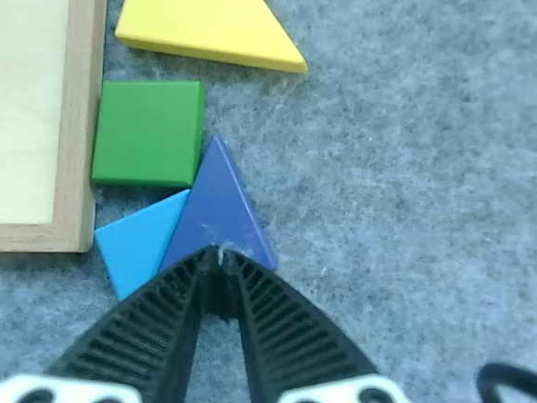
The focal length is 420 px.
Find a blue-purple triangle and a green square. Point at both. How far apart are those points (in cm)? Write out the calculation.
Blue-purple triangle: pixel (217, 216), depth: about 12.9 cm
Green square: pixel (149, 136), depth: about 13.7 cm
Offset across the image: about 3.4 cm
Depth offset = 13.7 - 12.9 = 0.8 cm
Straight-line distance = sqrt(offset across the image^2 + depth offset^2) = sqrt(3.4^2 + 0.8^2) = 3.5 cm
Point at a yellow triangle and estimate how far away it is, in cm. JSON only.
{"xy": [193, 5], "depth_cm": 14.1}
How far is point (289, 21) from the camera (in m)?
0.143
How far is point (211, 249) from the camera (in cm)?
12.5
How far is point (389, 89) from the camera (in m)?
0.135
